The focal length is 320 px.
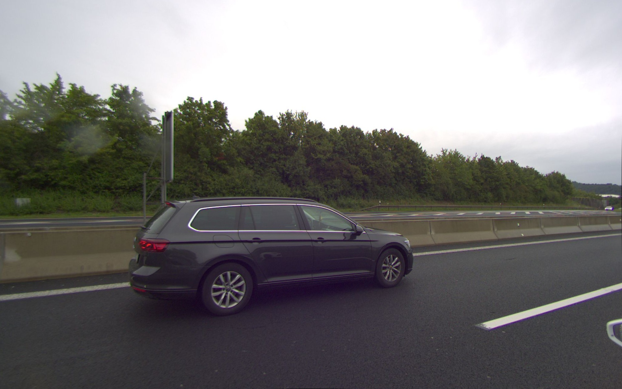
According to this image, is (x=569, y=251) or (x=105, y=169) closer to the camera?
(x=569, y=251)

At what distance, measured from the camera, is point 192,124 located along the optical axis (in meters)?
35.2

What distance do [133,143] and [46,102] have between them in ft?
24.5

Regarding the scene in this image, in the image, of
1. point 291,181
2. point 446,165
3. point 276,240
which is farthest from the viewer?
point 446,165

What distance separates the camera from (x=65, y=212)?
2502 centimetres

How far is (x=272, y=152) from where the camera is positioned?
132 ft

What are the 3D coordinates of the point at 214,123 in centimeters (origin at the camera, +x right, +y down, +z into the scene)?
(-1210, -866, 3915)

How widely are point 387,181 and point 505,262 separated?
146 feet

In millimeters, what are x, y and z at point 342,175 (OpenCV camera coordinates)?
(4136, -2824, 44718)

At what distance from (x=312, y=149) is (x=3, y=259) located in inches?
1640

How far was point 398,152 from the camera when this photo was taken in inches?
2047

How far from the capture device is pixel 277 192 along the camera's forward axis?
124 feet

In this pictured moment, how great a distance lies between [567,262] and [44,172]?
35092 mm

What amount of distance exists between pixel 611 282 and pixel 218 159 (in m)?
34.9

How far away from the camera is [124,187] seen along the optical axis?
2976 cm

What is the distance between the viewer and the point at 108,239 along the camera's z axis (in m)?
3.35

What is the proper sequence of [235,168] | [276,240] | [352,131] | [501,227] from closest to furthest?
1. [276,240]
2. [501,227]
3. [235,168]
4. [352,131]

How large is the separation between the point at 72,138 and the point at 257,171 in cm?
1894

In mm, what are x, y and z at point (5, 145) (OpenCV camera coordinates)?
(-26078, -4179, 27047)

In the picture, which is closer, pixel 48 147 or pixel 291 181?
pixel 48 147

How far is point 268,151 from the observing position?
41.0 metres

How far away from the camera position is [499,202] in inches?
2816

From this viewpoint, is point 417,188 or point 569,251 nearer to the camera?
point 569,251
